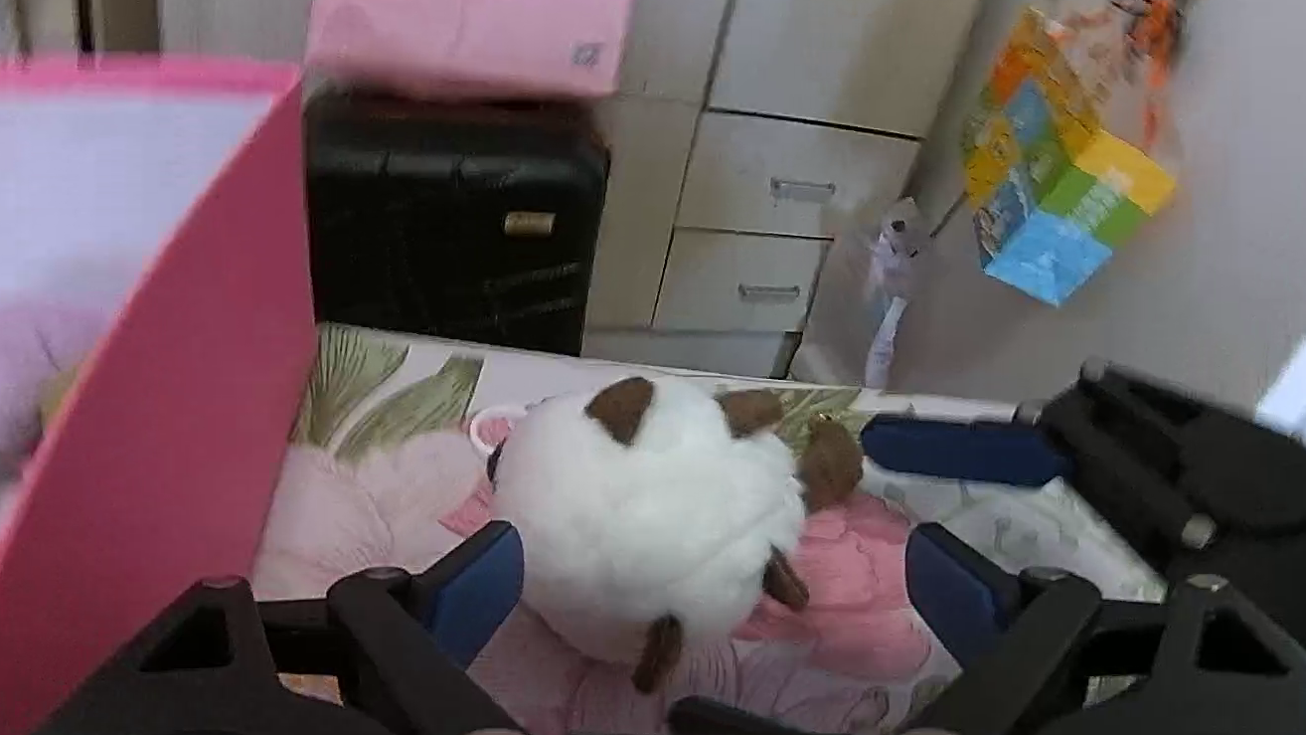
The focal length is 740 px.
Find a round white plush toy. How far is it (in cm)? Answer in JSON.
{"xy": [655, 517], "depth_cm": 16.6}
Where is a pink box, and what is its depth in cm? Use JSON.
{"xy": [152, 383], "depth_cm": 11.4}
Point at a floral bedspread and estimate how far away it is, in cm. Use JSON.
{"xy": [849, 593], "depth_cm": 23.0}
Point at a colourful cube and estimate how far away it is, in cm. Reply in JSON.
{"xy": [1057, 194], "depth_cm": 60.2}
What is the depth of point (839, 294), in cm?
110.4
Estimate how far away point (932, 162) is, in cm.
101.9
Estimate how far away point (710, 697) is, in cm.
19.2
